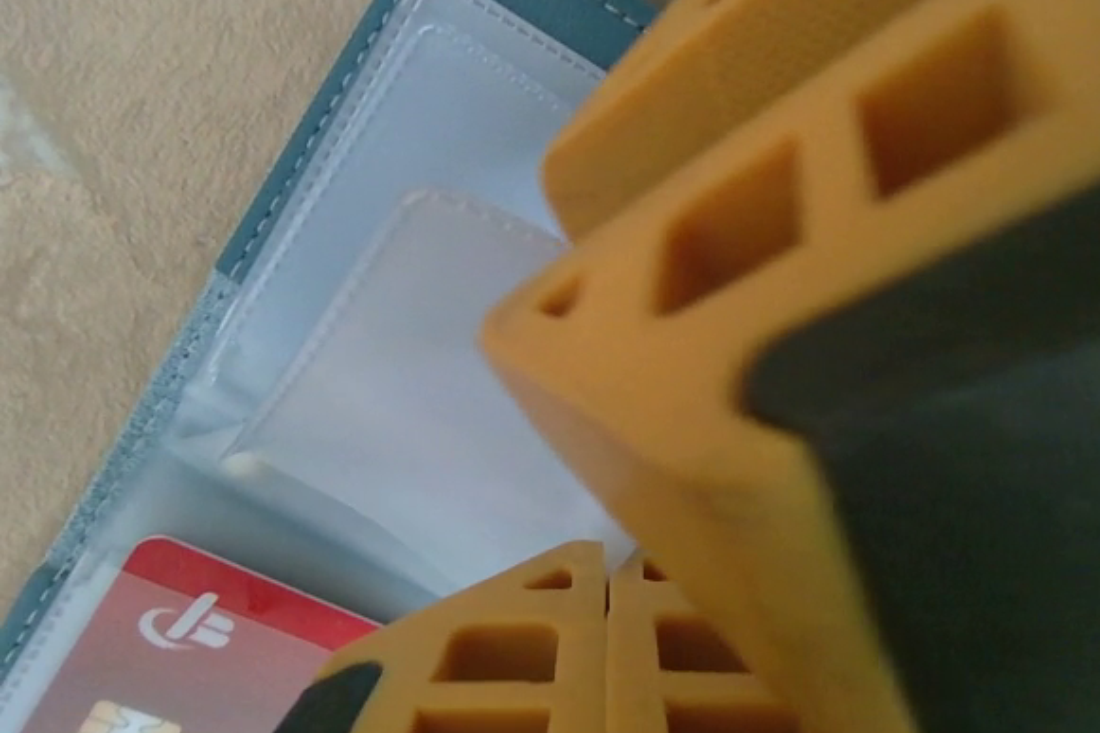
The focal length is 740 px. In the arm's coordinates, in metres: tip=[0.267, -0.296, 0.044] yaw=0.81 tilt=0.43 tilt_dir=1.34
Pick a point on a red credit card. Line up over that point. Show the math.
Red credit card: pixel (195, 652)
Where the gripper would land: (578, 533)
Gap right in the image ≈ -0.051 m
Gap up in the image ≈ -0.014 m
Image right, in the arm's axes = (cos(yaw), sin(yaw)) = (cos(0.81), sin(0.81)) = (0.689, 0.724)
Image up, in the arm's axes = (-sin(yaw), cos(yaw)) = (-0.724, 0.689)
Move = gap right · image right + gap up · image up = -0.051 · (0.689, 0.724) + (-0.014) · (-0.724, 0.689) = (-0.025, -0.047) m
New position = tip + move = (0.267, -0.296) + (-0.025, -0.047) = (0.242, -0.343) m
Length of the move = √((-0.025)² + (-0.047)²) = 0.053 m
Lined up before moving (within 0.02 m)? 0.053 ≥ 0.02, so no
